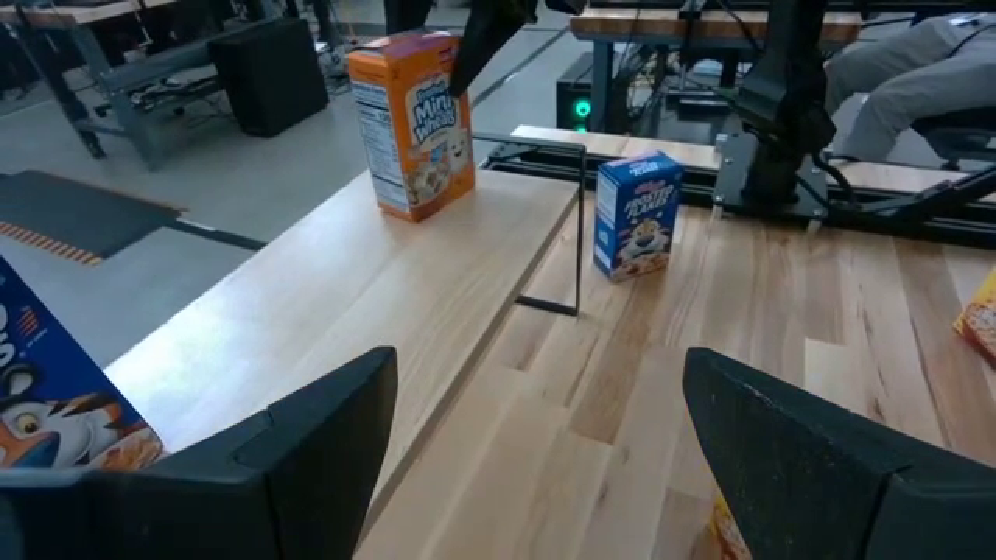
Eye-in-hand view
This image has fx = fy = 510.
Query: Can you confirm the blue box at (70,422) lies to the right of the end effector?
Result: No
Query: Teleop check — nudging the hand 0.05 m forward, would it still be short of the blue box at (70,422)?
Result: Yes
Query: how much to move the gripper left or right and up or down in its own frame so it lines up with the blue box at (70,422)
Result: Left by 0.183 m / down by 0.065 m
